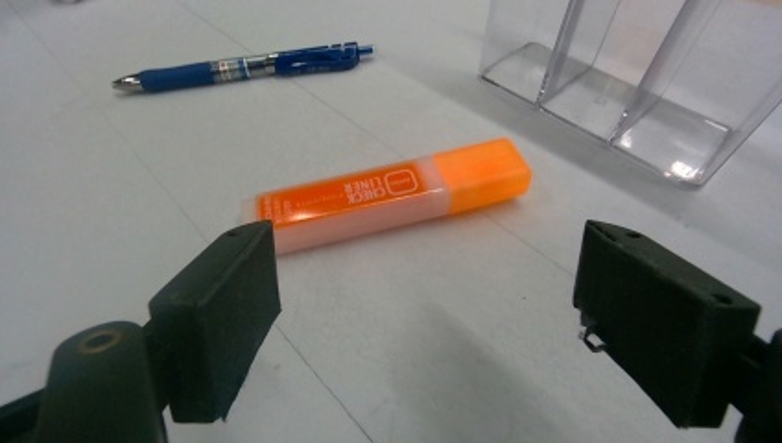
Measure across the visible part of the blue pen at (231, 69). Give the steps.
Actual size ≈ 14.7 cm
Edges: (113, 84), (371, 53)
Size in pixels = sqrt((371 - 113)^2 + (84 - 53)^2) = 260 px
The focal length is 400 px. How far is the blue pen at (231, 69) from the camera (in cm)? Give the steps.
Distance = focal length * actual size / size in pixels = 400 * 14.7 / 260 = 22.6 cm
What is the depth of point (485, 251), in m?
0.160
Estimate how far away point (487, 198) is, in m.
0.164
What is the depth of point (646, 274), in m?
0.074
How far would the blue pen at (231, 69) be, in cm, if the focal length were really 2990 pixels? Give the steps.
Distance = focal length * actual size / size in pixels = 2990 * 14.7 / 260 = 169.1 cm
